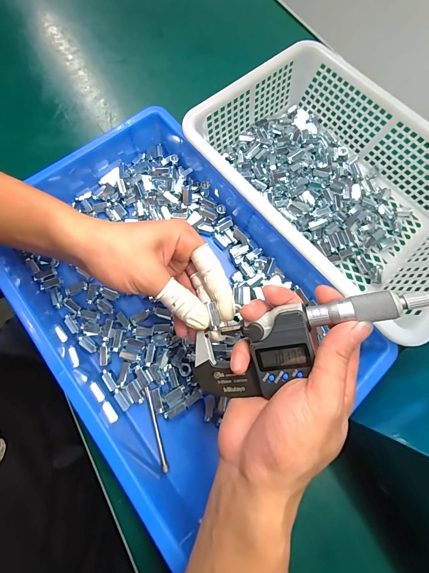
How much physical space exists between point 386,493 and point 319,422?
0.618ft

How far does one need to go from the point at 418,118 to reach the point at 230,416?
37.2 cm

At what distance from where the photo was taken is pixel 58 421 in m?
0.40

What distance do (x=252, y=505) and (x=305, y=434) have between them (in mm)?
49

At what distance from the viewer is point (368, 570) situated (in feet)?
1.07

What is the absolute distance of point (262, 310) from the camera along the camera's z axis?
0.731ft

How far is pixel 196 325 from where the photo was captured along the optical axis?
230 millimetres

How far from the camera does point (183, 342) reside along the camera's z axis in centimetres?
32.6

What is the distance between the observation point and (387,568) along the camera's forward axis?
324mm

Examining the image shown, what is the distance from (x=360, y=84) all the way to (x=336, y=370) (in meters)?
0.34

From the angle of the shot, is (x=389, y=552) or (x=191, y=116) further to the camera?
(x=389, y=552)

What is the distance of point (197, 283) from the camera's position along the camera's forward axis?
25.2cm

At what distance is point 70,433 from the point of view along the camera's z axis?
0.40m

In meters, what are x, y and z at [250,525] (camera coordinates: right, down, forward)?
(0.019, 0.121, 0.197)

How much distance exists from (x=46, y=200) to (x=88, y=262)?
0.227 feet

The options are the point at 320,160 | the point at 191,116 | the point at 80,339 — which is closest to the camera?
the point at 191,116

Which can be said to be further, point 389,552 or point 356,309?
point 389,552

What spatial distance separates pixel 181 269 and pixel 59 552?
0.32 meters

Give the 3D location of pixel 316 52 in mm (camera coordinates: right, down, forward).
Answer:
(132, -304, 315)

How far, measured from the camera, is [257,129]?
365mm

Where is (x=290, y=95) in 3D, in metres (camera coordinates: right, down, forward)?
(0.112, -0.282, 0.371)

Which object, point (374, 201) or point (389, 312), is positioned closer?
point (389, 312)

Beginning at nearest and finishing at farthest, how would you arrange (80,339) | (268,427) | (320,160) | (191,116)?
(268,427) → (191,116) → (80,339) → (320,160)
